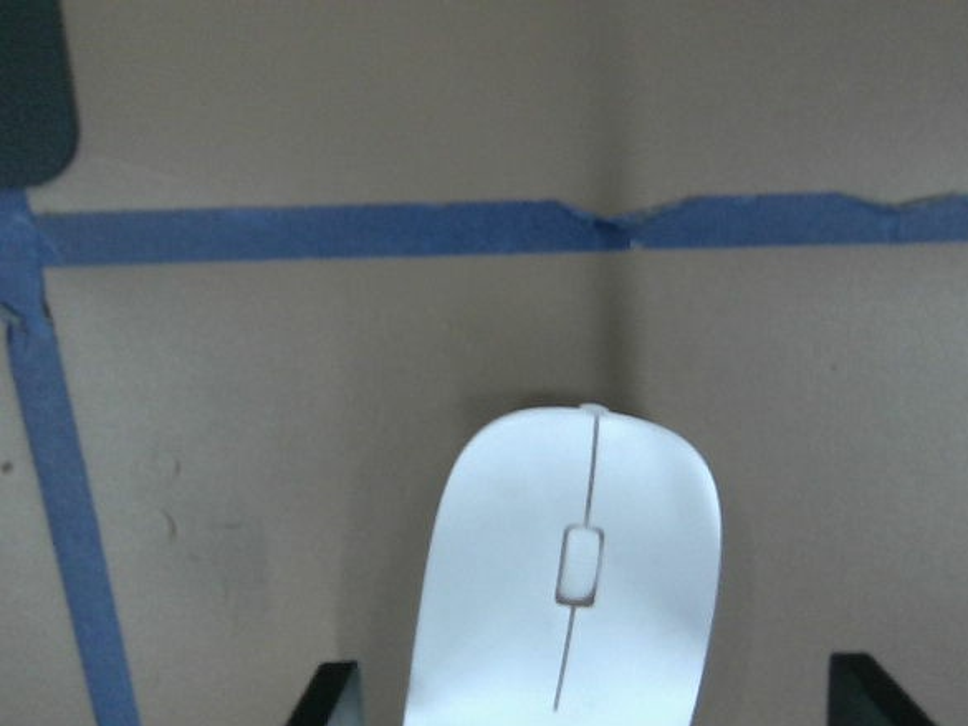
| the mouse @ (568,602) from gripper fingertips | 0.022 metres. |
